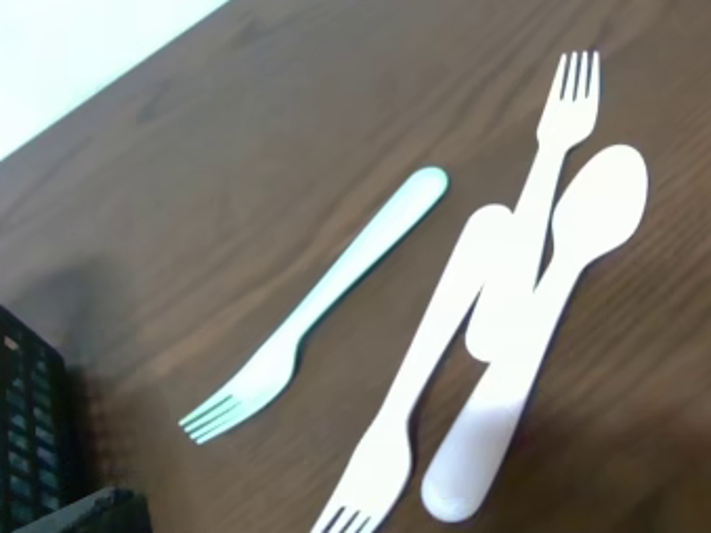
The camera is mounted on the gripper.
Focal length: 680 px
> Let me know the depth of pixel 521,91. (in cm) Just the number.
33.9
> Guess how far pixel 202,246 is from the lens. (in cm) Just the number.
38.8
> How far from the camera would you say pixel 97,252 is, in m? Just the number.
0.438
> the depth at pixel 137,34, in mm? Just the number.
582
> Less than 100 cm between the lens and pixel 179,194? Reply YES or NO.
YES
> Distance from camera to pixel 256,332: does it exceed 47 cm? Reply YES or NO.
NO
